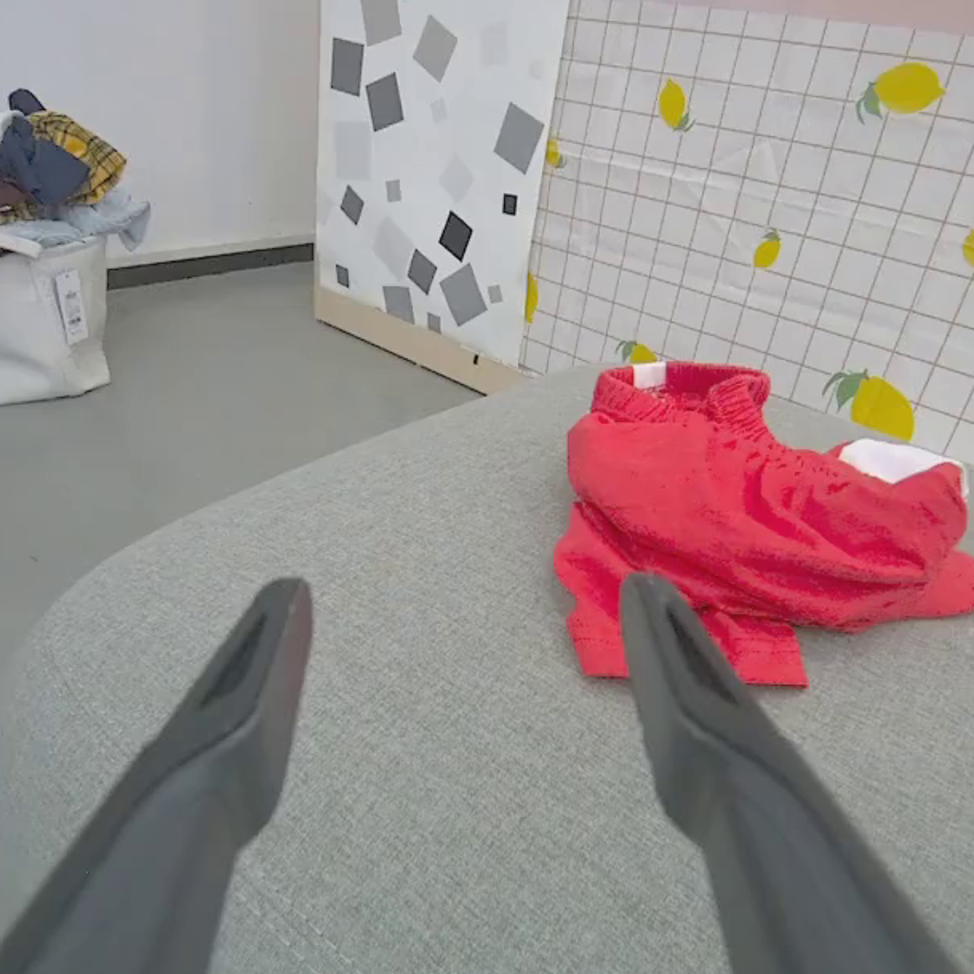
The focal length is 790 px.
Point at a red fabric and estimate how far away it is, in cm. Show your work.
Pixel: (797, 544)
Opposite edges: (572, 516), (962, 536)
Size in the image = √((962 − 572)² + (536 − 516)²) = 391 px
Physical size ≈ 14.4 cm
Depth = focal length × physical size / size in the image = 790 × 14.4 / 391 = 29.1 cm
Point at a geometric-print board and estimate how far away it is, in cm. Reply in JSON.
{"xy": [434, 99], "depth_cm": 118.9}
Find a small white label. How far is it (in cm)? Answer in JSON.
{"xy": [64, 280], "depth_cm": 113.7}
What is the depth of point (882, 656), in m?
0.31
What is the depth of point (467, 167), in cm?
119.3
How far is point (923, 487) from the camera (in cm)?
29.7
